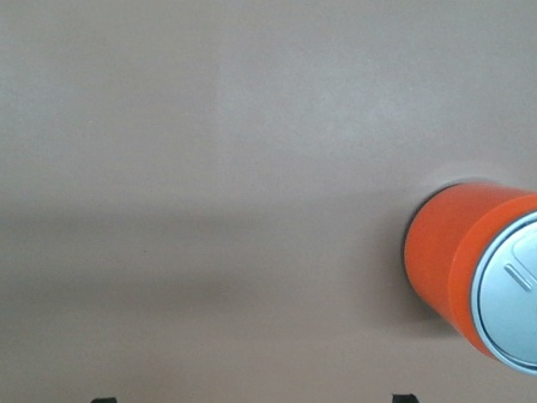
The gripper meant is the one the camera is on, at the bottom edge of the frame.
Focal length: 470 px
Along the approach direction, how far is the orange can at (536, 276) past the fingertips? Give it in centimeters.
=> 26.0
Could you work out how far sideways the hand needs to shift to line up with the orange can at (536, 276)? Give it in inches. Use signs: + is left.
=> -9.6
